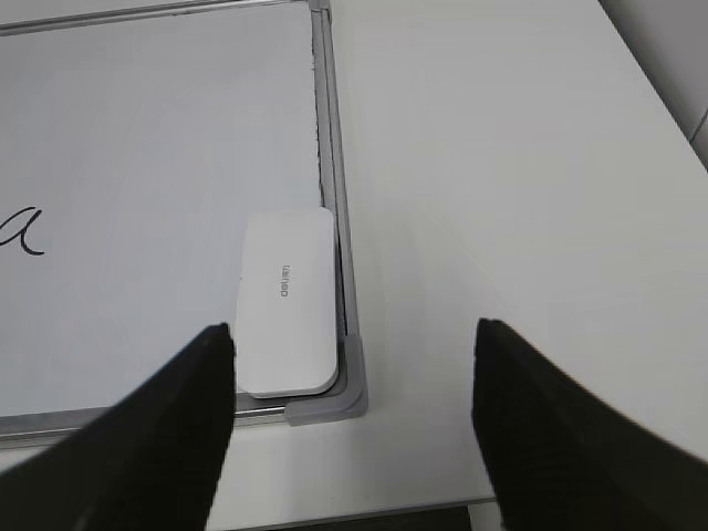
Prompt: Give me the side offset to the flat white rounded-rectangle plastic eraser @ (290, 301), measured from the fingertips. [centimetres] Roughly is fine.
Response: Left by 3 centimetres

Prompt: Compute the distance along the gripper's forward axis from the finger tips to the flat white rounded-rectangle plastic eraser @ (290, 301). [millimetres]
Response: 183 millimetres

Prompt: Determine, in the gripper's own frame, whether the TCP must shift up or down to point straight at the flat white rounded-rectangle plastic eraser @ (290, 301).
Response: Down

